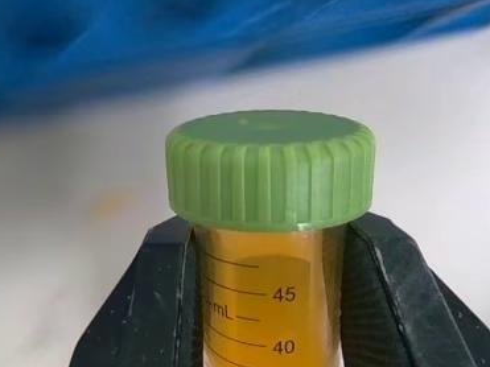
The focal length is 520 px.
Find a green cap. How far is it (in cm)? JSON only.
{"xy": [262, 170], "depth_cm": 7.0}
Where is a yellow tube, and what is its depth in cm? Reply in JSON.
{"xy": [271, 284], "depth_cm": 7.9}
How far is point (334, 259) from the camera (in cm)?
8.3
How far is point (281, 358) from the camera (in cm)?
8.2
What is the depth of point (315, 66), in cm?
17.9
